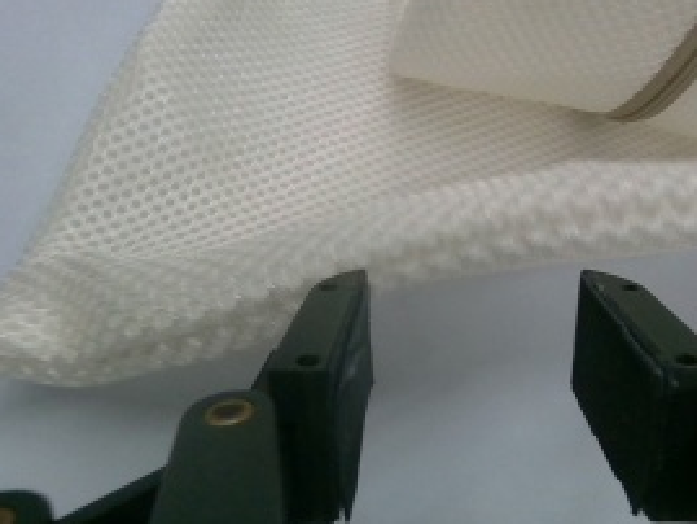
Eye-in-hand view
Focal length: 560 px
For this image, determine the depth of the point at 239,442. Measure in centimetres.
The camera is 6.5 cm from the point at 239,442.
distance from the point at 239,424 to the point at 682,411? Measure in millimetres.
~55 mm
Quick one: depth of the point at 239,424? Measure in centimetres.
The depth is 6.9 cm.
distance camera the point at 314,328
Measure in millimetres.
Its depth is about 84 mm.
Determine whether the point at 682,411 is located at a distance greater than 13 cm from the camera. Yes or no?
No.
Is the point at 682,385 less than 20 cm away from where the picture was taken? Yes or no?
Yes.
